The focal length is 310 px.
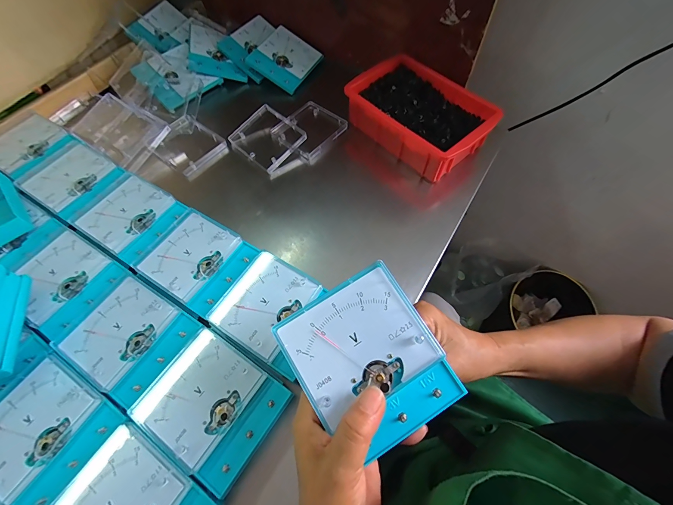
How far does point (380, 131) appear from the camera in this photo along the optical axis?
1.532ft

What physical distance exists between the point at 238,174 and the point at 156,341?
0.849 feet

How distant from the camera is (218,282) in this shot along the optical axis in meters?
0.35

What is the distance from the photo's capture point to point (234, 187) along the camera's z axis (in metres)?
0.45

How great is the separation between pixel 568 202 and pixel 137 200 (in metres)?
0.88

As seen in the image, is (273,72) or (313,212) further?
(273,72)

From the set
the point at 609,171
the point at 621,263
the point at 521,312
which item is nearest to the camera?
the point at 609,171

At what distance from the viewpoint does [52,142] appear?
1.490 ft

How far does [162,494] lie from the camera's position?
10.17 inches

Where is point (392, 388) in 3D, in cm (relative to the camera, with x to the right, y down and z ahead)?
(4.0, 9.7, 22.2)

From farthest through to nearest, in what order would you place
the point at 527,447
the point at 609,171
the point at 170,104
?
the point at 609,171
the point at 170,104
the point at 527,447

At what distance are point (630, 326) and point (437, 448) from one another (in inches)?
9.79

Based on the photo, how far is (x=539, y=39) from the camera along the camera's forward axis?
524 mm

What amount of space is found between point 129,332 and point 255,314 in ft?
0.43

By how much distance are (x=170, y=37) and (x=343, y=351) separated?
0.65 m

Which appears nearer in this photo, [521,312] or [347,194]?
[347,194]

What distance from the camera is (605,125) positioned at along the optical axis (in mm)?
563

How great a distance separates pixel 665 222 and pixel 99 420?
1.03 m

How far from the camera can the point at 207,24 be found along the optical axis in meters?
0.56

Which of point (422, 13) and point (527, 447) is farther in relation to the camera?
point (422, 13)

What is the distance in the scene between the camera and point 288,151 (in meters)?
0.48

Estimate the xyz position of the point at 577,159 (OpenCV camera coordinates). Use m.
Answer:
(0.508, -0.196, 0.653)

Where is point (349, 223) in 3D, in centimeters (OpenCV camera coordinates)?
(1.7, -4.0, 42.1)
